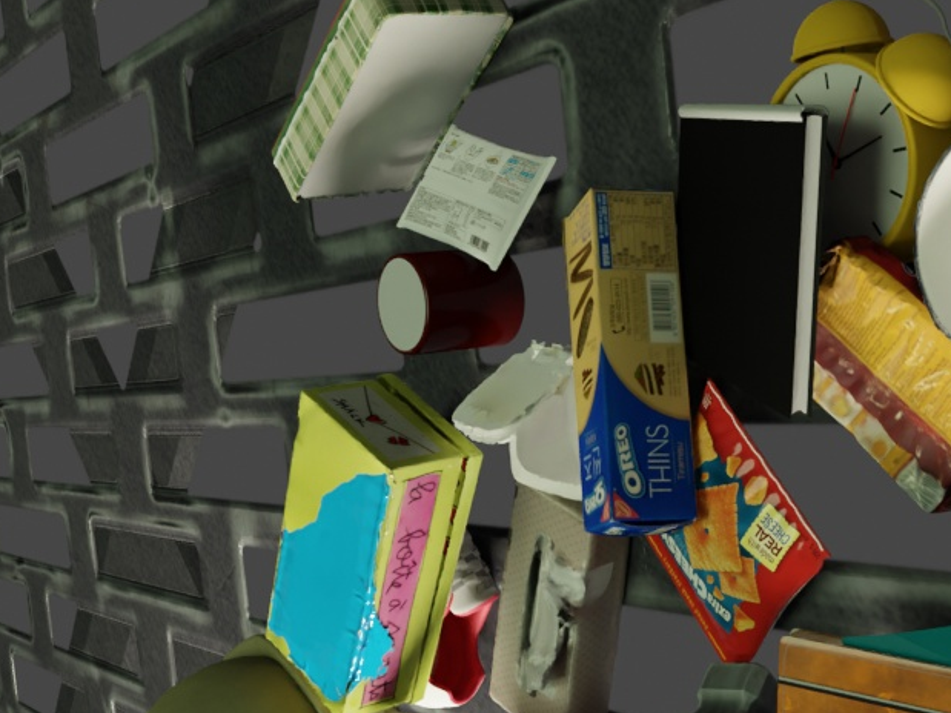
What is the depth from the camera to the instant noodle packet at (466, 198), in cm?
101.0
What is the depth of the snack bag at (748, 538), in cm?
84.6
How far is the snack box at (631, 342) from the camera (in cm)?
85.3
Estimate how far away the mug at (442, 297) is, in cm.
103.7
